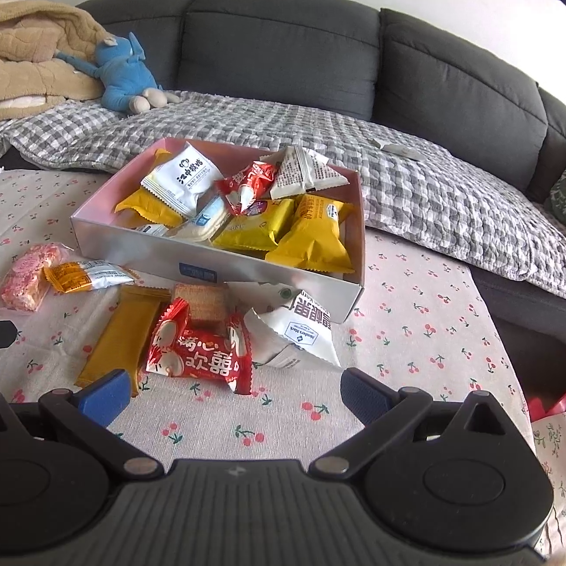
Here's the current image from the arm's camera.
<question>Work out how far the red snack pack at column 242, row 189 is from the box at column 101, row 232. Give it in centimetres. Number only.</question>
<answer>13.5</answer>
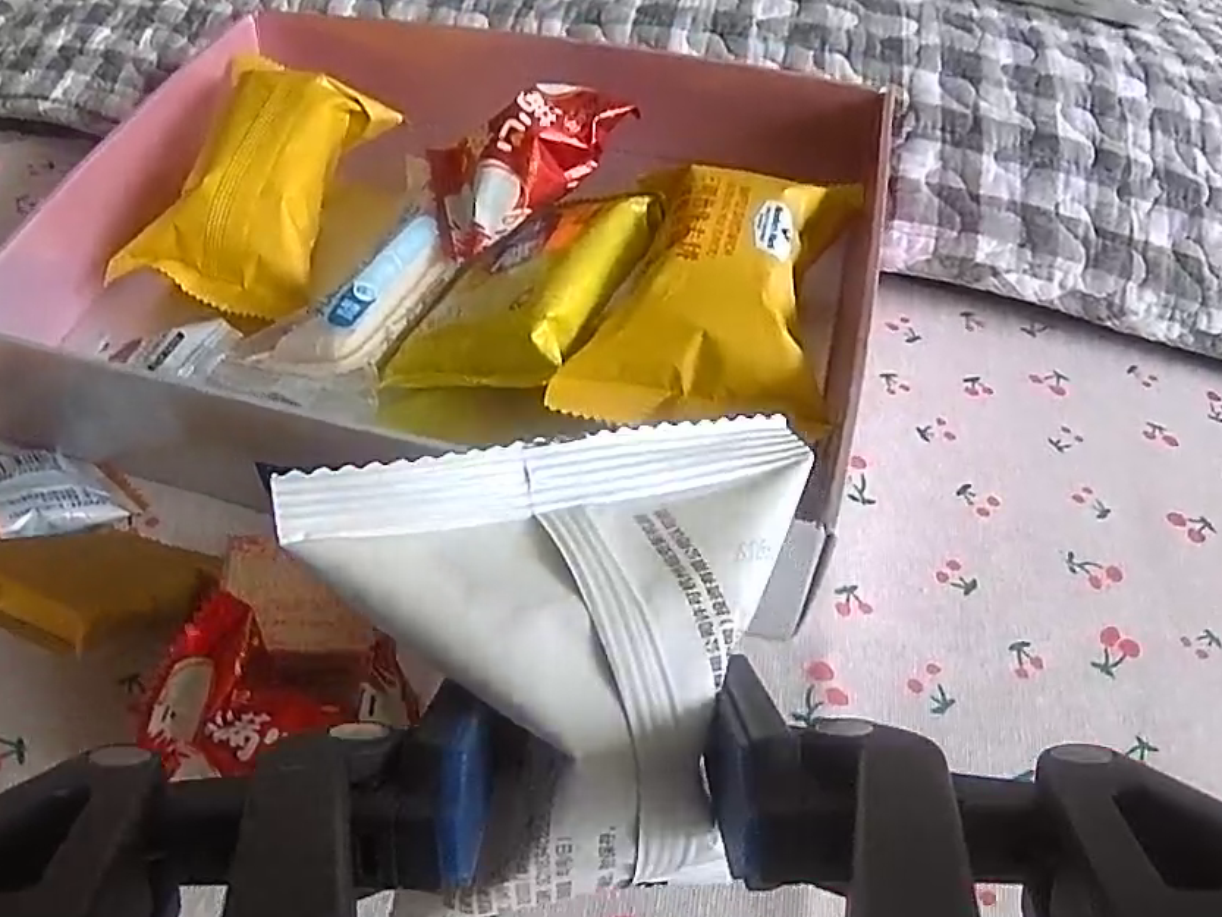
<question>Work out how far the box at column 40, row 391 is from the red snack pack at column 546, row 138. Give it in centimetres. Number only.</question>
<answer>16.4</answer>
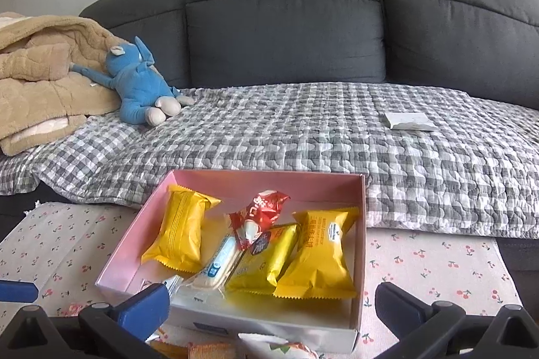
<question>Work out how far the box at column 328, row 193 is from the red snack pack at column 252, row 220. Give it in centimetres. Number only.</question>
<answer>11.4</answer>
